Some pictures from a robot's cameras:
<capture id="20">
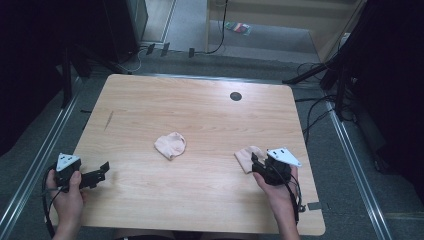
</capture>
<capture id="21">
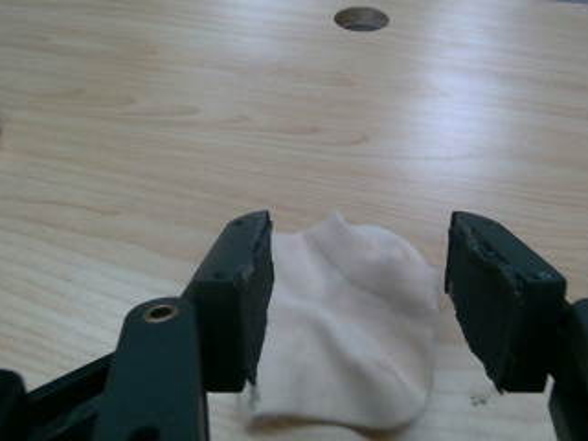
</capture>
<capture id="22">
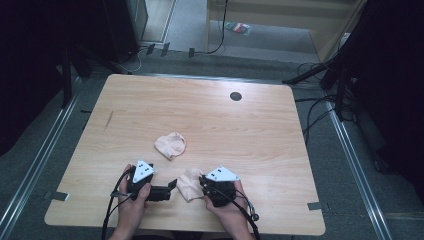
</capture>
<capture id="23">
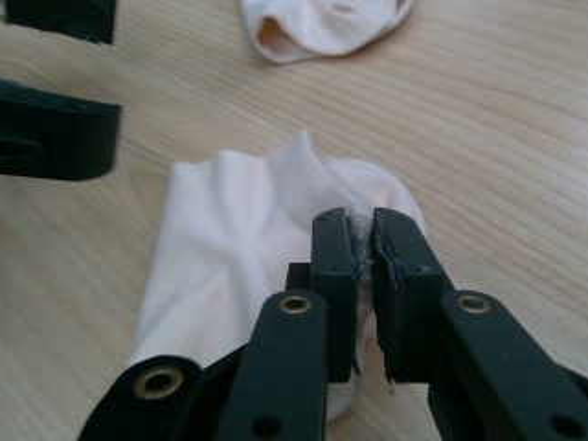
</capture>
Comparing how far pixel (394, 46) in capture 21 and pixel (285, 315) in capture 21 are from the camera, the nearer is pixel (285, 315) in capture 21.
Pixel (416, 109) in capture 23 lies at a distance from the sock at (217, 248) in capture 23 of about 0.105 metres.
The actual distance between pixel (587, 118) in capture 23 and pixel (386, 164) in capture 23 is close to 0.085 metres.
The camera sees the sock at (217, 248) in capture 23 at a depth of 0.126 metres.
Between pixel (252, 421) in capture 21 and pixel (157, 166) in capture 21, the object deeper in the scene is pixel (157, 166) in capture 21.
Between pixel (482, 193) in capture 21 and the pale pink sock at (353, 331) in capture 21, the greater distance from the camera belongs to pixel (482, 193) in capture 21.
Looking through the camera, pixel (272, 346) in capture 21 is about 0.171 metres away.
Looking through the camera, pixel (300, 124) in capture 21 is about 0.264 metres away.
